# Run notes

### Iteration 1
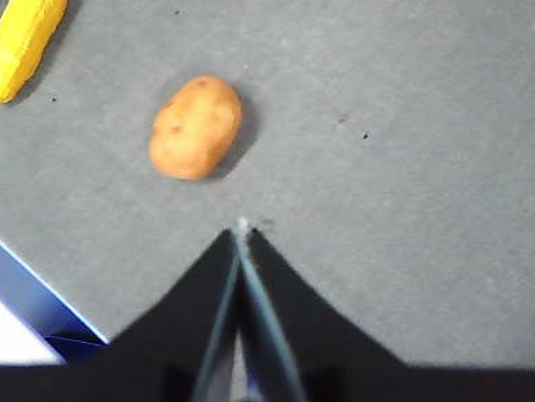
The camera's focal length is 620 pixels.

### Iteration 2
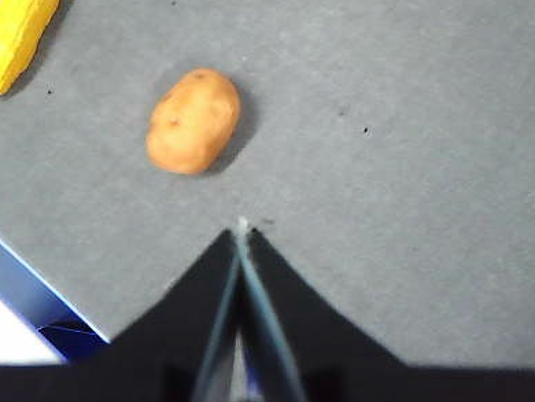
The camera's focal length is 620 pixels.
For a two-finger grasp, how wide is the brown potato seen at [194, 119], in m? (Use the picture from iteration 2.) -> 0.064 m.
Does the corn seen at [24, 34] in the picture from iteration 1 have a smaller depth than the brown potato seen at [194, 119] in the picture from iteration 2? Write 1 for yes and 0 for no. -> 0
